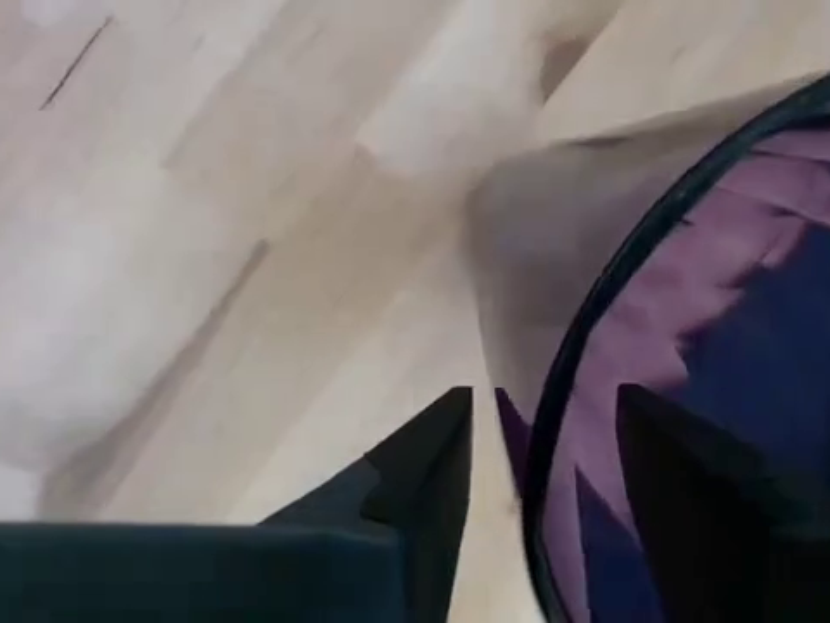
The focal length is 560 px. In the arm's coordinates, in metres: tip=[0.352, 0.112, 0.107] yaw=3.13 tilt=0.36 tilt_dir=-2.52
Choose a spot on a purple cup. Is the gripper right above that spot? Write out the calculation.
Purple cup: pixel (770, 329)
Going straight down, the gripper lands at: (442, 329)
Gap right in the picture: about 0.143 m
Gap up in the picture: about -0.005 m
Picture right, in the arm's axes = (cos(yaw), sin(yaw)) = (cos(3.13), sin(3.13)) = (-1.000, 0.012)
Picture up, in the arm's axes = (-sin(yaw), cos(yaw)) = (-0.012, -1.000)
Move = gap right * picture right + gap up * picture up = 0.143 * (-1.000, 0.012) + (-0.005) * (-0.012, -1.000) = (-0.143, 0.007) m
Goal = tip + move = (0.352, 0.112) + (-0.143, 0.007) = (0.209, 0.119) m
Length of the move = sqrt((-0.143)^2 + 0.007^2) = 0.143 m
Lined up (within 0.02 m)? 0.143 >= 0.02, so no
